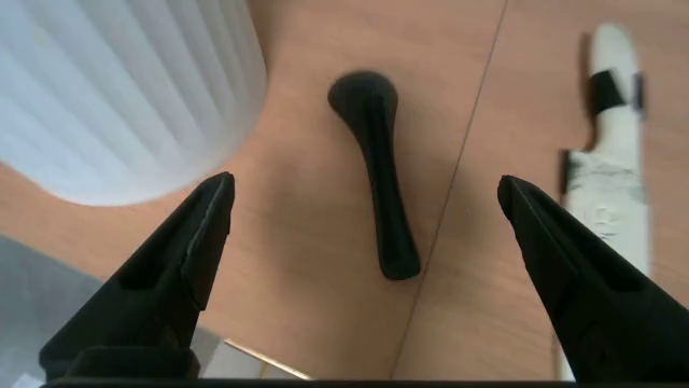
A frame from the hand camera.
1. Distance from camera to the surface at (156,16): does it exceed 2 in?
yes
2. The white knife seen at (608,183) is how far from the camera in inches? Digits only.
8.7
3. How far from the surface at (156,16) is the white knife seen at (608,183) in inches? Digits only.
10.5
